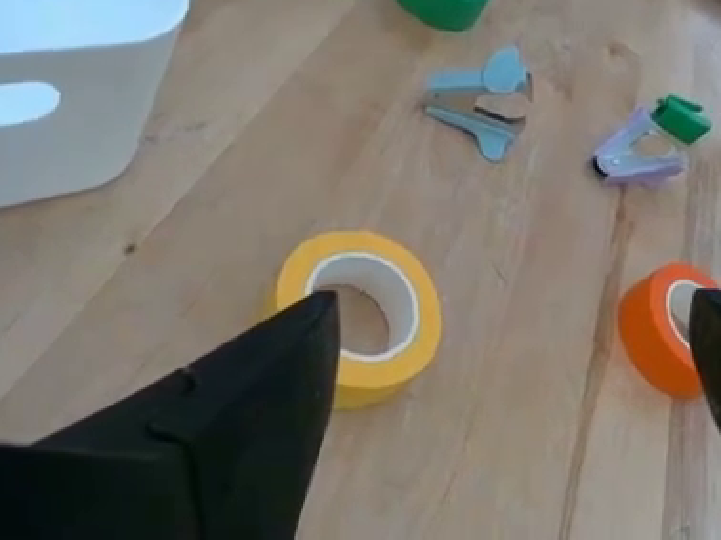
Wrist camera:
**Question:** Horizontal alignment with the yellow tape requires moving which way, left or right?
**Answer:** Left.

**Question:** From this vantage point, how far off is the yellow tape?
**Answer:** 23.1 cm.

